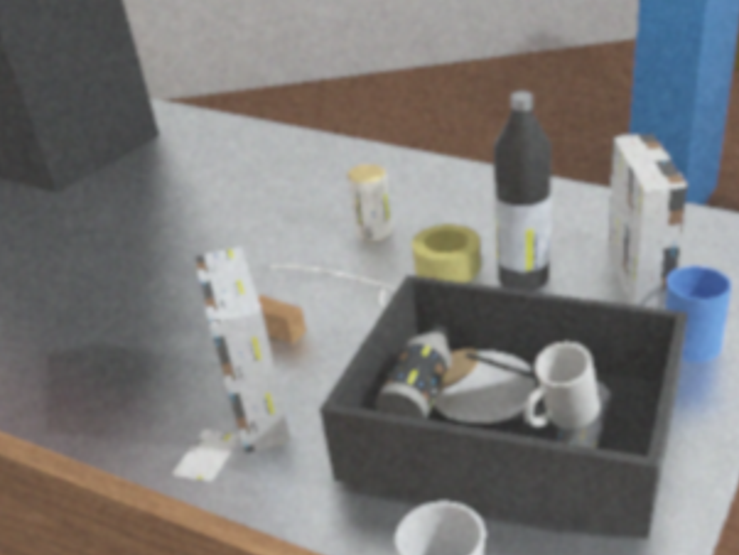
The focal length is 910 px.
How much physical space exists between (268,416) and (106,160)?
3.232ft

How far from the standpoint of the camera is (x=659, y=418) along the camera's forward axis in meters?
0.997

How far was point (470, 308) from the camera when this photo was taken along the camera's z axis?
4.210 feet

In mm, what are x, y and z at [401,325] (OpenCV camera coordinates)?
(45, 67, 1277)

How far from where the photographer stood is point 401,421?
1.047m

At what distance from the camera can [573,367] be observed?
110.3cm

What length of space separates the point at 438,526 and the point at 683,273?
57.0cm

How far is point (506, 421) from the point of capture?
119.6 centimetres

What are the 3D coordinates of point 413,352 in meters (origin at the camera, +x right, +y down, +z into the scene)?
(0.057, 0.097, 1.178)

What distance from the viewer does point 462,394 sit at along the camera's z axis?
4.092 feet

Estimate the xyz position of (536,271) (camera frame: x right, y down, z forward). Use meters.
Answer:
(0.266, -0.011, 1.436)

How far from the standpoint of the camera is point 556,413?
3.553ft

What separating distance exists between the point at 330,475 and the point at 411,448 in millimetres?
145

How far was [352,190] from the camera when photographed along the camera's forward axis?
1587 millimetres

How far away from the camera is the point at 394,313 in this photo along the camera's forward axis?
4.081ft
